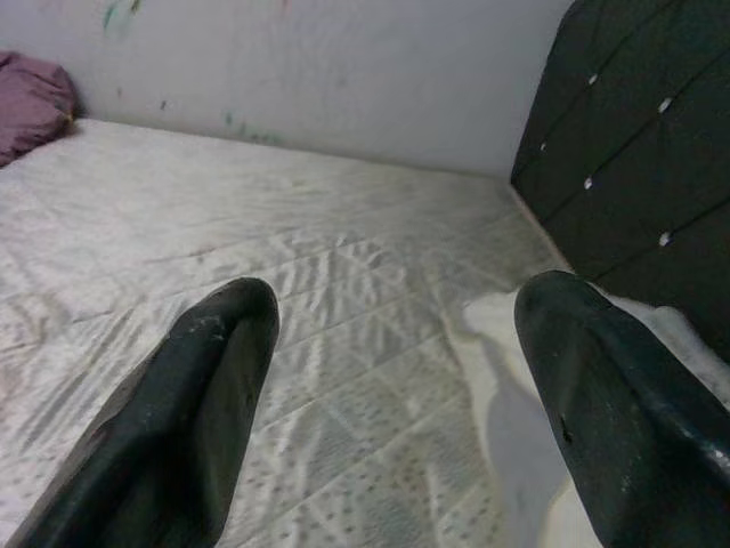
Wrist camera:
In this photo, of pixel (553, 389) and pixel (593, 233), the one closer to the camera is pixel (553, 389).
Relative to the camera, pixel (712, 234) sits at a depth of 62 centimeters.
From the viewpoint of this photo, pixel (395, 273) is 84 centimeters away.
